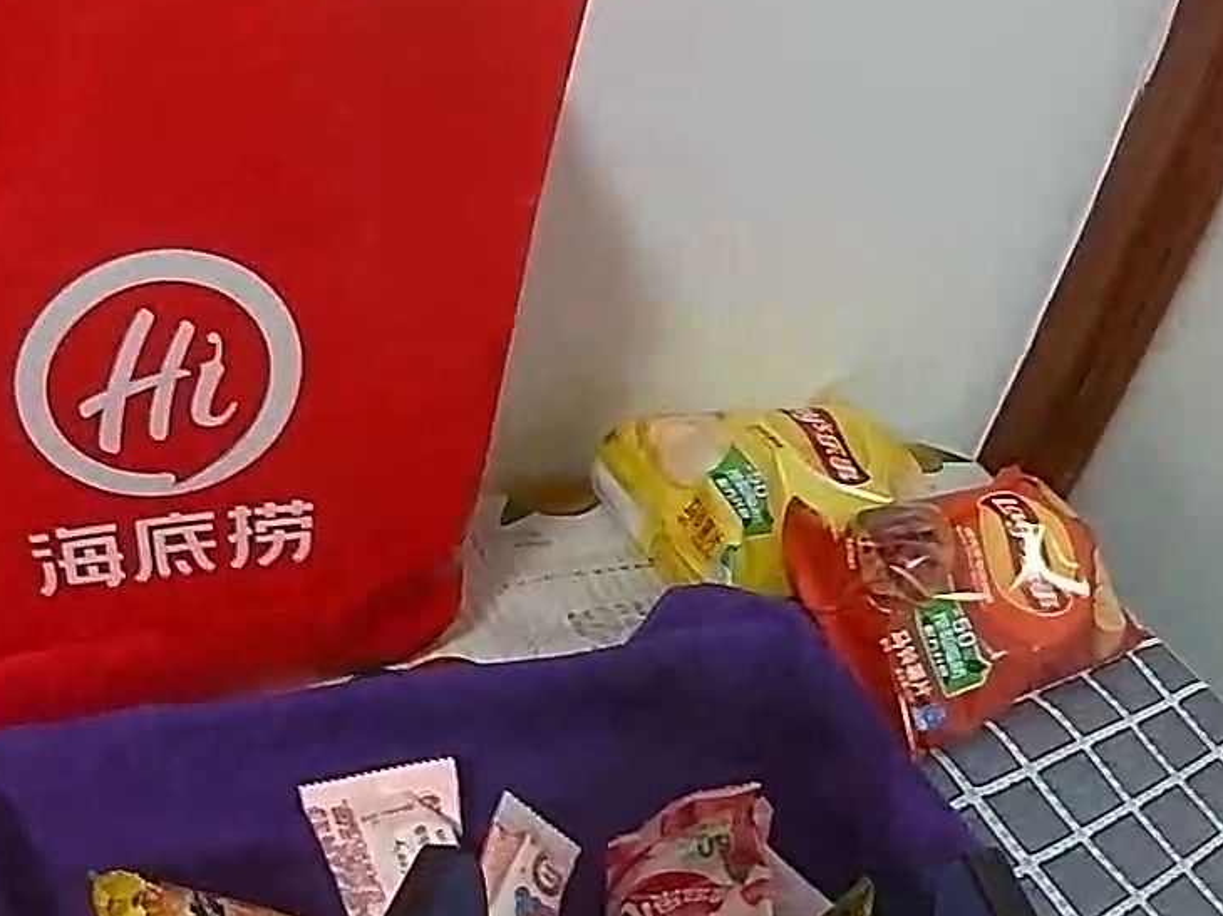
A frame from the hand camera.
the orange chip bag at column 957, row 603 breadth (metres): 0.102
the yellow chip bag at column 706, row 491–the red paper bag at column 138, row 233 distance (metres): 0.285
